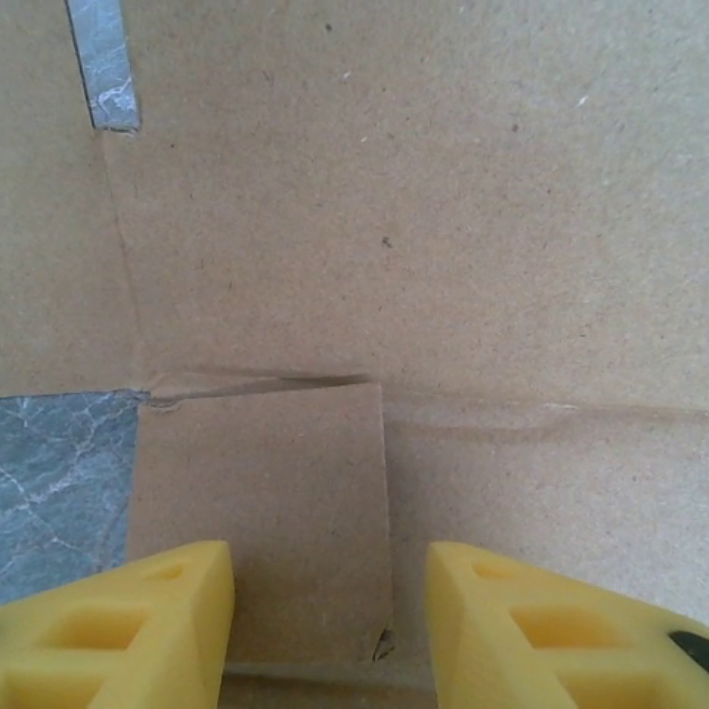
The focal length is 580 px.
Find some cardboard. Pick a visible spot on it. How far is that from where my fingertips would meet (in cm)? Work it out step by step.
Where the fingertips would meet: pixel (328, 570), depth ≈ 9.4 cm
Cardboard: pixel (273, 473), depth ≈ 10.5 cm
Ahead = object depth − fingertip depth = 10.5 − 9.4 = 1.1 cm
Right of the fingertips ≈ -1.0 cm
Down from the fingertips ≈ -1.4 cm
Total distance = √(ahead² + right² + down²) = √(1.1² + (-1.0)² + (-1.4)²) = 2.0 cm
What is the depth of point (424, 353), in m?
0.11
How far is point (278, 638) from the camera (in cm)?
9.6
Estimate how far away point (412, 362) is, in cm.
11.2
